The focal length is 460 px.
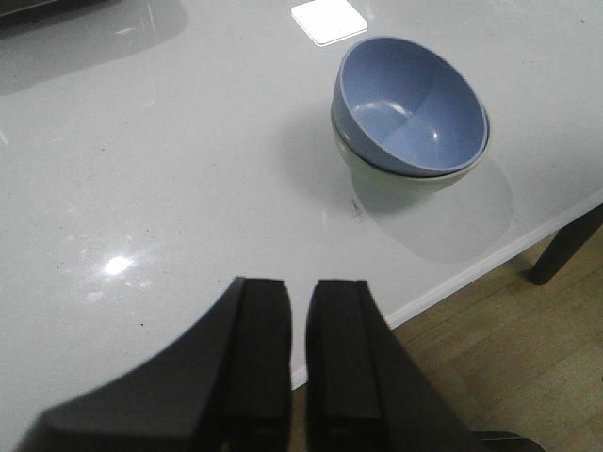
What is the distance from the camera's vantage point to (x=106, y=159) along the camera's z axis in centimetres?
42.6

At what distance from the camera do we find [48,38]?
518 millimetres

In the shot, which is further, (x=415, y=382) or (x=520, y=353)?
(x=520, y=353)

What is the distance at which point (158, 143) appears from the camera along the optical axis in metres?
0.438

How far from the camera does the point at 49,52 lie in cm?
50.5

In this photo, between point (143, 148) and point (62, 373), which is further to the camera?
point (143, 148)

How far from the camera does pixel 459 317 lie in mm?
1212

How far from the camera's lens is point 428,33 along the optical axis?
54.1 centimetres

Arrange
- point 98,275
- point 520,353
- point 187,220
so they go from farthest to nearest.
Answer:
point 520,353, point 187,220, point 98,275

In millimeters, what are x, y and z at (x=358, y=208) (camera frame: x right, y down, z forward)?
(49, 3, 404)

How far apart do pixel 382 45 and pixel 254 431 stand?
0.382 m

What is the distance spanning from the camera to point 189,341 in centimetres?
8.2

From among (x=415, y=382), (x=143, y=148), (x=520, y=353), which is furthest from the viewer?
(x=520, y=353)

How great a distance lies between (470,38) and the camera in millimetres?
537

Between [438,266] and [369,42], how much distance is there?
0.643ft

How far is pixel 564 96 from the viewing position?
48.6 cm

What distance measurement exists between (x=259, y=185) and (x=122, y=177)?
0.404 ft

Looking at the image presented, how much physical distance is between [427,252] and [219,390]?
0.331 meters

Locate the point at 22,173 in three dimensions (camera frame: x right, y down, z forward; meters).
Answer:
(-0.250, -0.028, 0.415)

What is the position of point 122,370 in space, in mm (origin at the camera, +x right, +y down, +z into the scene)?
(-125, 116, 325)

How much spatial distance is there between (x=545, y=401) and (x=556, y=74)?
91.4cm

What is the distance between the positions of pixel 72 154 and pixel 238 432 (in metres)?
0.417

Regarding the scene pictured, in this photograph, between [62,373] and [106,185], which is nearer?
[62,373]
